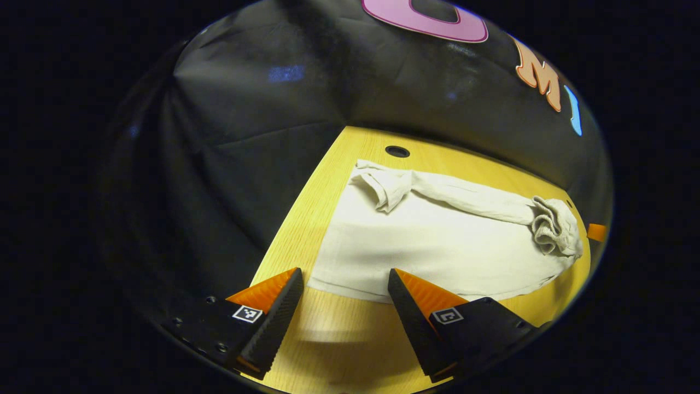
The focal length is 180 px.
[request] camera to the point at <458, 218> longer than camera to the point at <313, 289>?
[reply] yes
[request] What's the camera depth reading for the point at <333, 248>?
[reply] 7.0 in
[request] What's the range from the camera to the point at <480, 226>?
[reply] 7.9 in
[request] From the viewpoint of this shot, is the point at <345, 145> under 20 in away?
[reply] yes
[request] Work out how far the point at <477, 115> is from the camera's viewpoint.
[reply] 11.2 in
